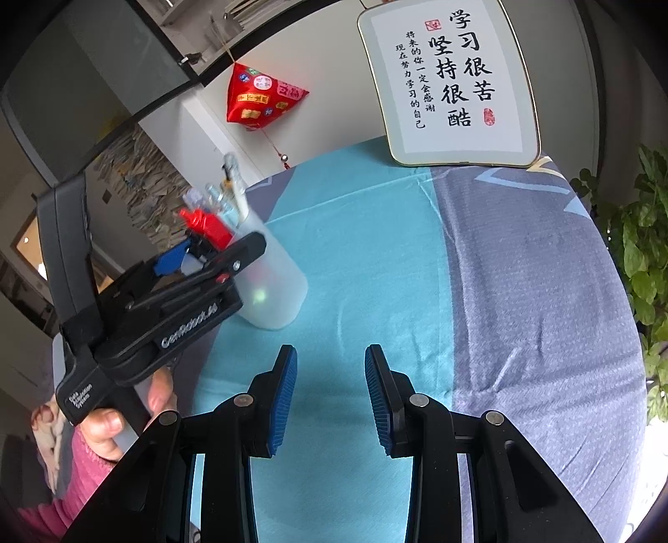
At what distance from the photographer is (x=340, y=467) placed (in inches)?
5.40

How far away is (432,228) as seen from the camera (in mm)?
220

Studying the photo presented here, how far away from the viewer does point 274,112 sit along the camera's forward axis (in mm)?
510

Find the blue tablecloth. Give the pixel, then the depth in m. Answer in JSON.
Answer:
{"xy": [375, 234], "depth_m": 0.252}

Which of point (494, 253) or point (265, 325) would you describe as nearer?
point (494, 253)

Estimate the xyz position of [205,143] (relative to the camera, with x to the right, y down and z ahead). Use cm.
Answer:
(-38.6, -43.1, 62.7)

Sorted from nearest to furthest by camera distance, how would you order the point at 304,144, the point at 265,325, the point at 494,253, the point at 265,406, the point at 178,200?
the point at 265,406 < the point at 494,253 < the point at 265,325 < the point at 304,144 < the point at 178,200

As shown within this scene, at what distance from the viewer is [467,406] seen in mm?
124

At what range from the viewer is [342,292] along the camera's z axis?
22.8cm

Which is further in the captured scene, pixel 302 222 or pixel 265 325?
pixel 302 222

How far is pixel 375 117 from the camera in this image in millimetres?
536

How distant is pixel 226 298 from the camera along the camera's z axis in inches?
4.92

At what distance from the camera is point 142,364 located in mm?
91

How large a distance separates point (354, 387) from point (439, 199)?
19.7 cm

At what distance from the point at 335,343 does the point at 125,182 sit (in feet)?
4.841

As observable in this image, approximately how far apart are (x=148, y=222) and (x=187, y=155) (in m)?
0.825

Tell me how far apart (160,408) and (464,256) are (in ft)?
0.818

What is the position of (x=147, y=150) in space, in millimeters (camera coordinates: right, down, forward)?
(-774, -567, 761)
